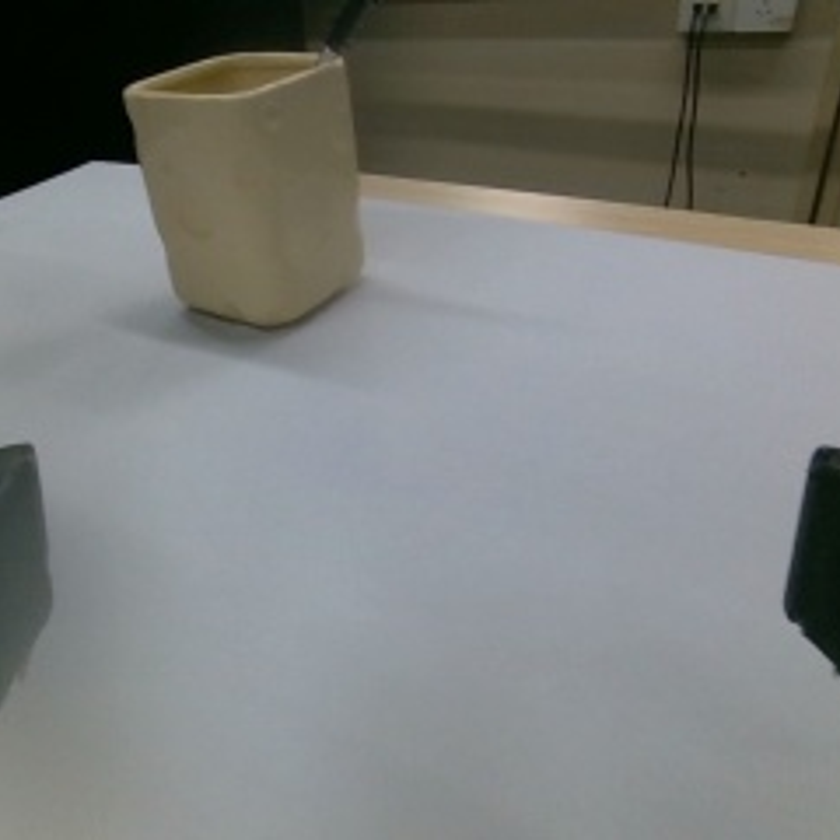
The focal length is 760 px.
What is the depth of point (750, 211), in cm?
137.6
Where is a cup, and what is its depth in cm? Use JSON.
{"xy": [250, 183], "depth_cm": 31.7}
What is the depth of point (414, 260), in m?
0.413
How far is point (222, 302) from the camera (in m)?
0.364
